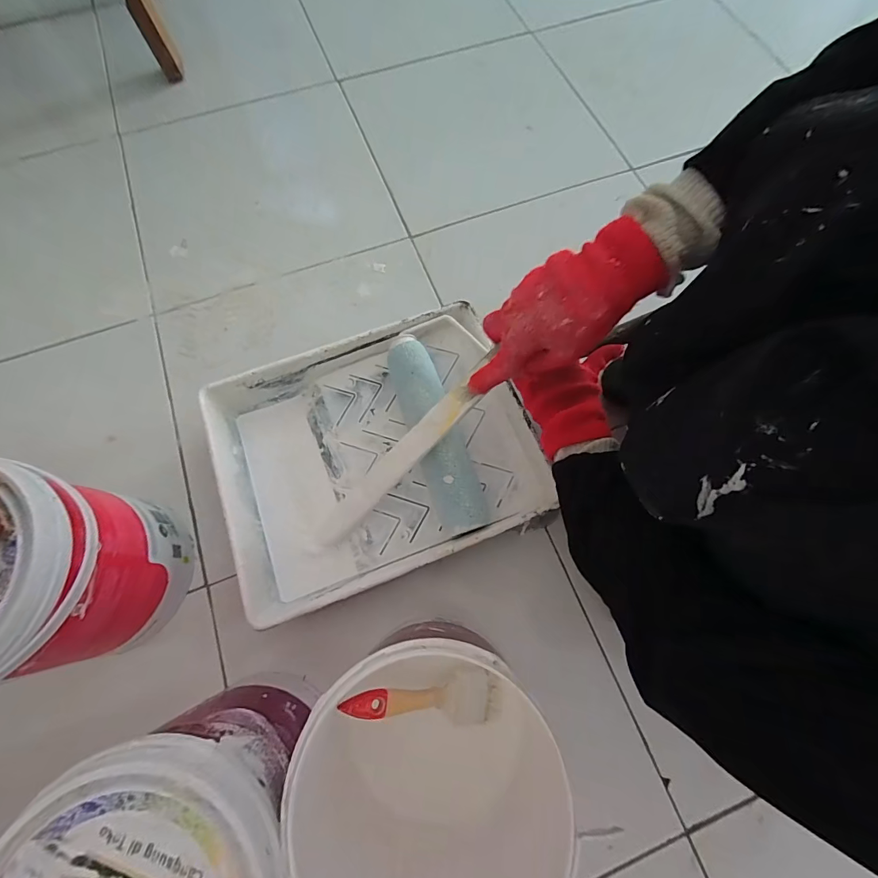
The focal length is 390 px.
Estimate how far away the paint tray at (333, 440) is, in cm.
46.9
